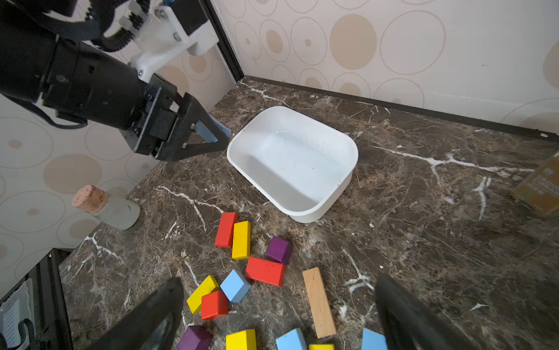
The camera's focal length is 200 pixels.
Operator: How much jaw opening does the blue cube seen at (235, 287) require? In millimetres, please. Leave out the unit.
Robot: 38
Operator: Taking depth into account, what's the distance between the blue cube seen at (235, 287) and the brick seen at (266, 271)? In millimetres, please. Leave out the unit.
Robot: 50
